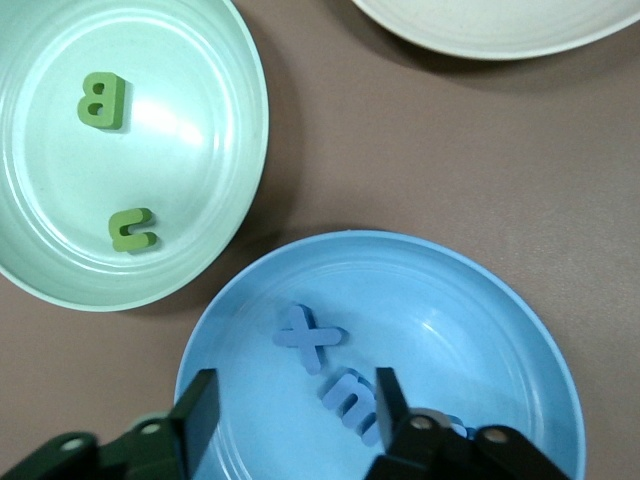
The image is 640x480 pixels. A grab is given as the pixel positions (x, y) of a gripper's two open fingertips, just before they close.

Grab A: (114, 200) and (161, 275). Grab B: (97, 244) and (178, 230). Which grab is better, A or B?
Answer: B

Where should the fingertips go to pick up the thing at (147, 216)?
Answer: [[102, 238], [170, 222]]

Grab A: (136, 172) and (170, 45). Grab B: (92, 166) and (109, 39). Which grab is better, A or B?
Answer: B

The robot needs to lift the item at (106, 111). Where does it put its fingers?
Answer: [[70, 103], [140, 105]]

